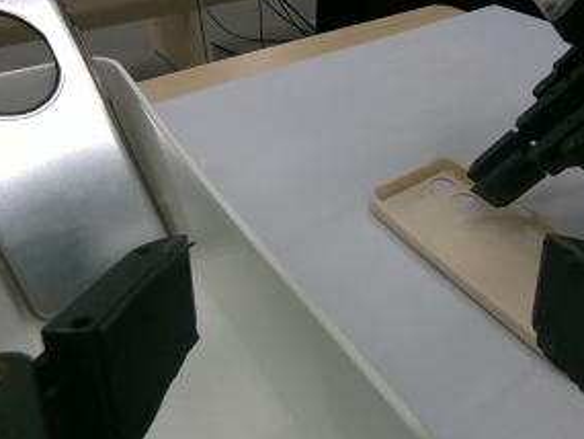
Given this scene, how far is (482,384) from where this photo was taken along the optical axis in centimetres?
20.5

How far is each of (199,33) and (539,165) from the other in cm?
169.1

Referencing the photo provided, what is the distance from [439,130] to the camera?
0.377m

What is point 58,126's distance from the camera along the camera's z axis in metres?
0.244

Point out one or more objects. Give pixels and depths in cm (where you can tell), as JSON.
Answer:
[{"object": "silver phone back plate", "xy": [37, 175], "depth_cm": 23.9}, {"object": "white tray", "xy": [234, 321]}]

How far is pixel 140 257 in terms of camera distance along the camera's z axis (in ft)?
0.298

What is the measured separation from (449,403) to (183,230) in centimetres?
16.0

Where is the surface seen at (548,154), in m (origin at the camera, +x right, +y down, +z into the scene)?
(0.141, -0.036, 0.234)

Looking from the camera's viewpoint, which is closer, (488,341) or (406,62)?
(488,341)

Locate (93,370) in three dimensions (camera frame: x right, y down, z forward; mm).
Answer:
(-29, 22, 66)

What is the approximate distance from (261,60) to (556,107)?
0.363m

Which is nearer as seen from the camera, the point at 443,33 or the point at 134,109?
the point at 134,109

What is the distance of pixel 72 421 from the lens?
0.068 metres

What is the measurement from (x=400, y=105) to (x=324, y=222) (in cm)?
17.6

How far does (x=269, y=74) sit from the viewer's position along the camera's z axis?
0.460m

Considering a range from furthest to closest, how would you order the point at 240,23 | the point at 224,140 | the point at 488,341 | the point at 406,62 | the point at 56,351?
the point at 240,23, the point at 406,62, the point at 224,140, the point at 488,341, the point at 56,351

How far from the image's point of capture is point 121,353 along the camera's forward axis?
0.071m

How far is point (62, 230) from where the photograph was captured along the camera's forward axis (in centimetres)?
24.2
